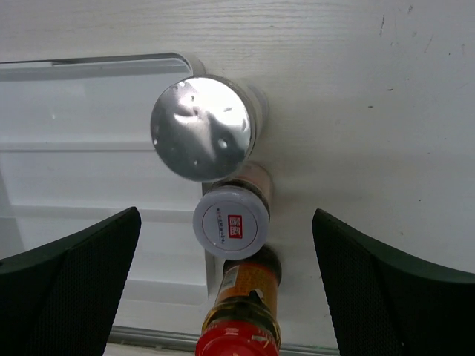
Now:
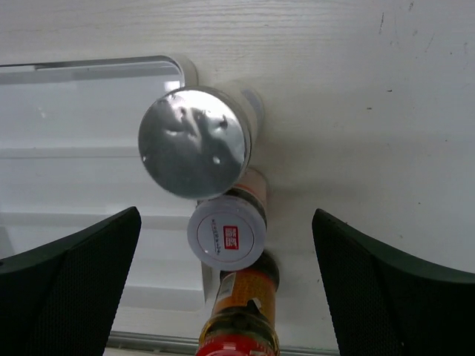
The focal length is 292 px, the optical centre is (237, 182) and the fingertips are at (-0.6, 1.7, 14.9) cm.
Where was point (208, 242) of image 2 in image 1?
[212, 231]
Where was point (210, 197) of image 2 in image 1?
[216, 180]
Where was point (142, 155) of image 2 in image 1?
[154, 138]
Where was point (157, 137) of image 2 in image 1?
[168, 121]
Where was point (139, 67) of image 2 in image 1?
[150, 64]
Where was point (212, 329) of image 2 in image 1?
[215, 317]
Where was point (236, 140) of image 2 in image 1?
[242, 124]
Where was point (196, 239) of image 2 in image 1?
[201, 228]
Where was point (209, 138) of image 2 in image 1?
[216, 123]
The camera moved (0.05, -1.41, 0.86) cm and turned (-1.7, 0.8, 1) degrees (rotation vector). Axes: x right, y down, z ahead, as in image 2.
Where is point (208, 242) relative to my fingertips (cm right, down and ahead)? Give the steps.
Same point in image 1: (212, 231)
Lens distortion: small
Corrected for the turn = (212, 231) rotated by (1.7, -0.8, -1) degrees = (209, 223)
Disparity in y = 223 − 242 = -19 px
Pixels from centre = 223 − 182 = 41 px
Depth = (focal length × move down − pixels from centre × move ahead) ÷ disparity = (292 × (-1.41) − 41 × 0.86) ÷ (-19) = (-411.72 − 35.26) ÷ (-19) = -446.98 ÷ (-19) = 23.5 cm
Right of the camera = (x − centre x) × depth ÷ focal length = (208 − 237) × 23.5 ÷ 292 = -2.3 cm
Down from the camera = (y − centre y) × depth ÷ focal length = (242 − 182) × 23.5 ÷ 292 = 4.8 cm
Offset = (right, down, depth) − fingertips = (-2.3, 4.8, 23.5) − (-0.6, 1.7, 14.9) = (-1.7, 3.1, 8.6) cm
Between the fingers? no
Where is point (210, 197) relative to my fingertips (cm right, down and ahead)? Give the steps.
Same point in image 1: (216, 180)
Lens distortion: small
Corrected for the turn = (216, 180) rotated by (1.7, -0.8, -1) degrees = (212, 172)
Disparity in y = 172 − 197 = -25 px
Pixels from centre = 172 − 182 = -10 px
Depth = (focal length × move down − pixels from centre × move ahead) ÷ disparity = (292 × (-1.41) − (-10) × 0.86) ÷ (-25) = (-411.72 − (-8.6)) ÷ (-25) = -403.12 ÷ (-25) = 16.1 cm
Right of the camera = (x − centre x) × depth ÷ focal length = (210 − 237) × 16.1 ÷ 292 = -1.5 cm
Down from the camera = (y − centre y) × depth ÷ focal length = (197 − 182) × 16.1 ÷ 292 = 0.8 cm
Offset = (right, down, depth) − fingertips = (-1.5, 0.8, 16.1) − (-0.6, 1.7, 14.9) = (-0.9, -0.9, 1.2) cm
Between the fingers? maybe
